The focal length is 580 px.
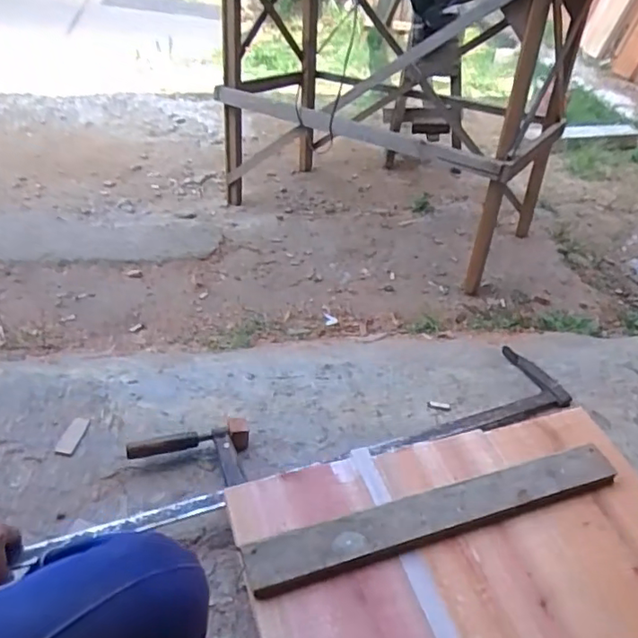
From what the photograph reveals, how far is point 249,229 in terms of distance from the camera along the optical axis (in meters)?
1.773

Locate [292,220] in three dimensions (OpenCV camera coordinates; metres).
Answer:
(-0.088, -0.321, 1.885)

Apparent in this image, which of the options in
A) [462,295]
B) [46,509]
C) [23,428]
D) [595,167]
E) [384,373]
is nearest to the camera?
[46,509]

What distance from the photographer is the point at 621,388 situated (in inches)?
48.03

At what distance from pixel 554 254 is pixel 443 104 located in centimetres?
66.8

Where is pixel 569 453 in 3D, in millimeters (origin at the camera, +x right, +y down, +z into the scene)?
(391, 210, 917)

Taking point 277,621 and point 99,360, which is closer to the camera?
point 277,621

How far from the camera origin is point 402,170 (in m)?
2.300

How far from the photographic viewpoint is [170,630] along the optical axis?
44.8 centimetres

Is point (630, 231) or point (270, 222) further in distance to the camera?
point (630, 231)

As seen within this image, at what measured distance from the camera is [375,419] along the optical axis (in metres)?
1.093

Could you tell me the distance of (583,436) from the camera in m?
0.945

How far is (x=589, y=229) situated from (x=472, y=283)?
0.651 meters

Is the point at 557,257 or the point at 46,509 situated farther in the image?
the point at 557,257

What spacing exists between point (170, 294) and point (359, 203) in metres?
0.841

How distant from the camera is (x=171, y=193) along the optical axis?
199.3cm

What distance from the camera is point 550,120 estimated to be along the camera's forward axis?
5.376 feet

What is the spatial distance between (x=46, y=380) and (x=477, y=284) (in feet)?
3.714

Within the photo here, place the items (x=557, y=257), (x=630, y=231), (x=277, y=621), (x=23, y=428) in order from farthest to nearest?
(x=630, y=231), (x=557, y=257), (x=23, y=428), (x=277, y=621)

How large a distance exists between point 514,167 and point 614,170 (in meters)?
1.325

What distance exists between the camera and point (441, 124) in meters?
2.175

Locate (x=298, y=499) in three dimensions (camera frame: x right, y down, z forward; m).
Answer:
(-0.029, 0.254, 0.819)

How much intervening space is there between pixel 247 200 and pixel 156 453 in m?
1.207
